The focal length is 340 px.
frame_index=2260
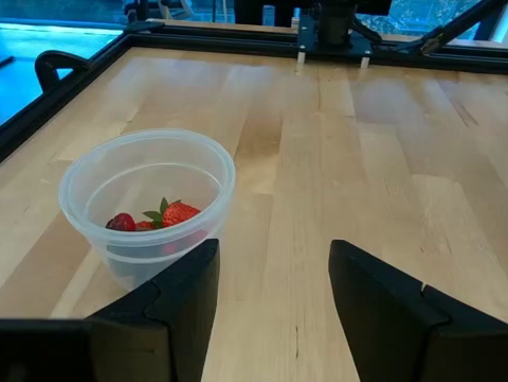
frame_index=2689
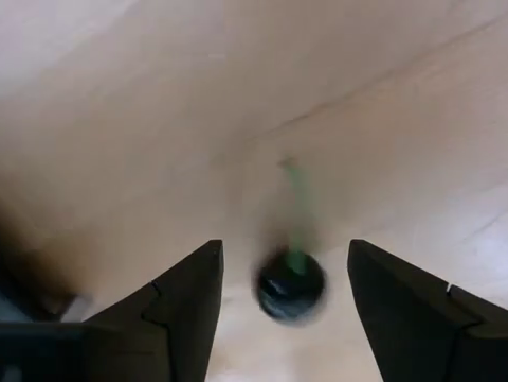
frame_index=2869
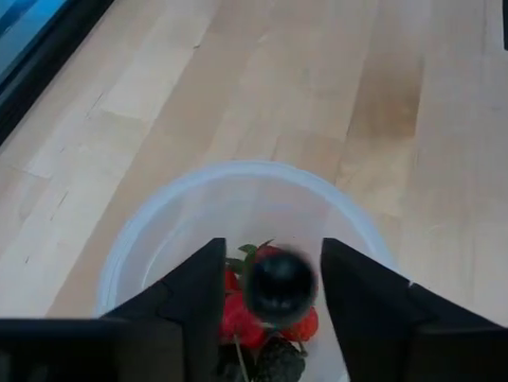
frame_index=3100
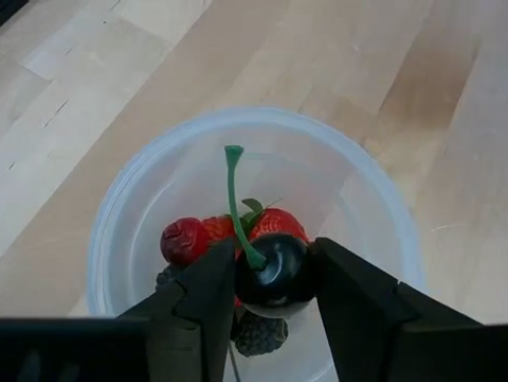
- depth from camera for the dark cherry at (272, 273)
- 95 mm.
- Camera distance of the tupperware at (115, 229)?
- 115 mm.
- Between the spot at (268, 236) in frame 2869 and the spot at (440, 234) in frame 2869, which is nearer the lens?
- The spot at (268, 236) in frame 2869.
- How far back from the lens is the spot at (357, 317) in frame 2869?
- 79 mm.
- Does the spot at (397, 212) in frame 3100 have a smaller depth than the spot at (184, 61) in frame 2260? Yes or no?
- Yes.
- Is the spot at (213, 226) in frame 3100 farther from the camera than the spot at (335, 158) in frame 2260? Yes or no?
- No.
